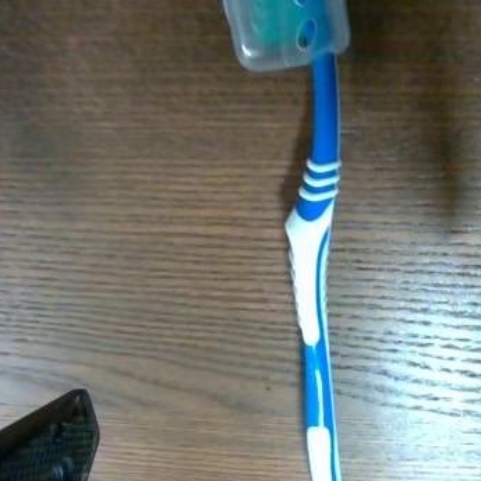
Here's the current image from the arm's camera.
Along the approach direction, how far is the blue-and-white toothbrush at (289, 32) past the fingertips (centimeters)? Round it.
3 centimeters
Shift the hand to face the blue-and-white toothbrush at (289, 32): how much over and up or down (centimeters)? Round it.
0 centimeters to the left, 7 centimeters up
